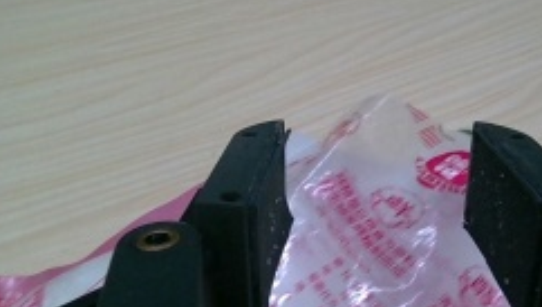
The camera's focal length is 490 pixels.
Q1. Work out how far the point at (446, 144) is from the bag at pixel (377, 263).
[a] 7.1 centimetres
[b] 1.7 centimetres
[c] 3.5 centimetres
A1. [a]

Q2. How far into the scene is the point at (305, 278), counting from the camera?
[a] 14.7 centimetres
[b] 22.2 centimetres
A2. [a]

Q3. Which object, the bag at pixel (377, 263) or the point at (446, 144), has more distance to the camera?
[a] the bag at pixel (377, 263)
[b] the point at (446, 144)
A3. [b]

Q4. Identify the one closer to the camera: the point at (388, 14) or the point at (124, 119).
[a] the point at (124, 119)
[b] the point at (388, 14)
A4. [a]

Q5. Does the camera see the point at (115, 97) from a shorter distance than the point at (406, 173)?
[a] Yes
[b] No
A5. [b]

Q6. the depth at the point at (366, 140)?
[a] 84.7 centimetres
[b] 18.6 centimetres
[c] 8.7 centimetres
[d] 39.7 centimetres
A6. [b]

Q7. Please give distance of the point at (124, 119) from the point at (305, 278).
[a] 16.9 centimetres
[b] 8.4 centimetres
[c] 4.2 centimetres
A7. [a]

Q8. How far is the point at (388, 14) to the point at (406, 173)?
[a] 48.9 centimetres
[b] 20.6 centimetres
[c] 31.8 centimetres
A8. [b]

